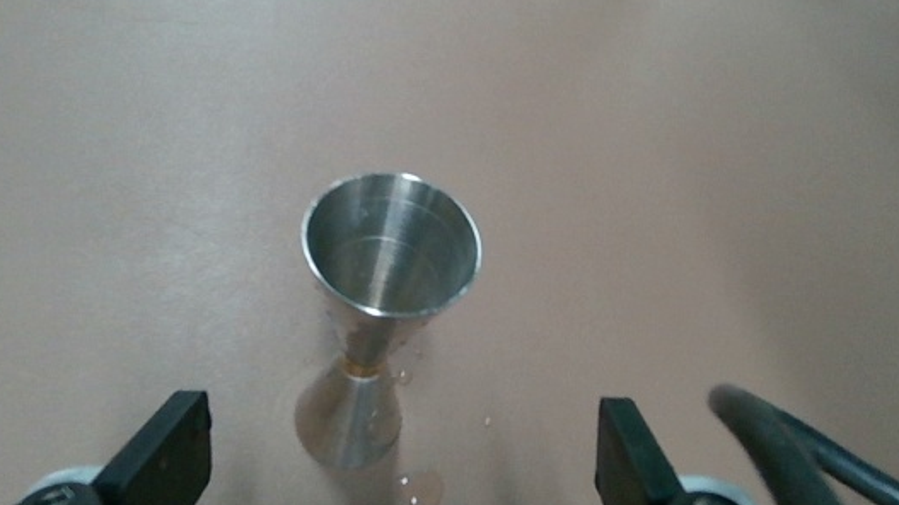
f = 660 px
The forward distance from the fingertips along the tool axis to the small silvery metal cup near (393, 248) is 1.6 inches.
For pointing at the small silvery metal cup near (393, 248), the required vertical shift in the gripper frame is up.
